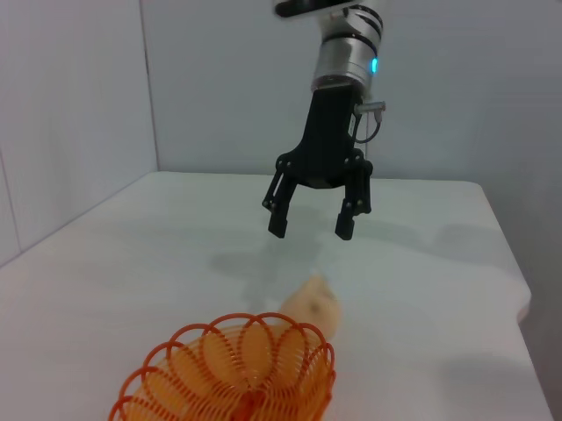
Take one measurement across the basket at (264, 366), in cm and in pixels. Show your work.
Actual span ≈ 14.1 cm
Edges: (142, 367), (333, 367)
Apparent span = 333 - 142 = 191 px
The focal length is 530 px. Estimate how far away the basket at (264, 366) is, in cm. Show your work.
Distance = focal length · actual span / apparent span = 530 · 14.1 / 191 = 39.1 cm
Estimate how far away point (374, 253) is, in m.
0.650
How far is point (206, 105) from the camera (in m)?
0.916
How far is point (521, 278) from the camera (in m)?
0.587
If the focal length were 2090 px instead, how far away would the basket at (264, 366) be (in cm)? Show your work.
Distance = focal length · actual span / apparent span = 2090 · 14.1 / 191 = 154.3 cm
